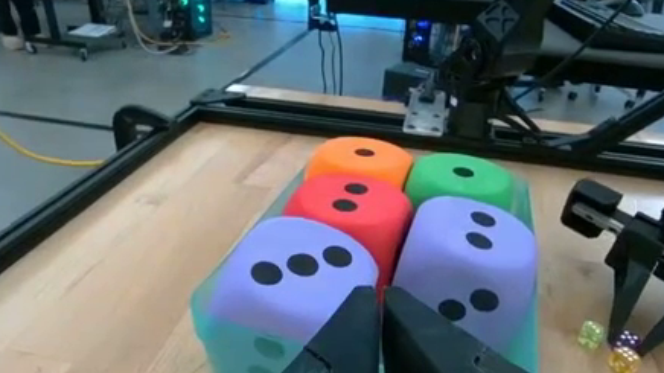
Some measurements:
### Do you think the surface at (x=8, y=55) or the surface at (x=19, y=166) is closer to the camera?
the surface at (x=19, y=166)

### The surface at (x=195, y=212) or the surface at (x=614, y=369), which one's closer?
the surface at (x=614, y=369)

### How far away from the viewer does the surface at (x=381, y=163) sit (metres)?
0.398 meters

### Roughly how far is the surface at (x=96, y=227) from the surface at (x=268, y=174) in the actual scene (metres)?
0.188 meters

### I want to know how far the surface at (x=268, y=174) is from the camera. (Unit: metres)
0.555 meters

### depth from camera for the surface at (x=96, y=227)
(Unit: metres)
0.444 meters

### What distance separates the surface at (x=381, y=163) from the surface at (x=195, y=212) (metres)?
0.194 meters

